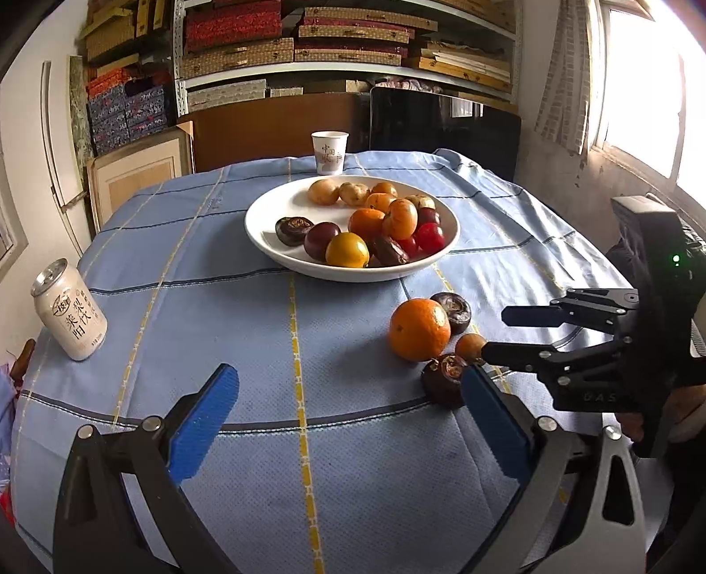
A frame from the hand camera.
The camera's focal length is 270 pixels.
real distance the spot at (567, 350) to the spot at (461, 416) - 5.9 in
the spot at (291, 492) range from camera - 4.9 in
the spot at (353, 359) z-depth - 8.1 in
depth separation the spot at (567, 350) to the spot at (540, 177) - 42.4 in
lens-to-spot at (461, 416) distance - 6.6 in
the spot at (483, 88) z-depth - 45.9 in
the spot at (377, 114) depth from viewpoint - 43.5 in
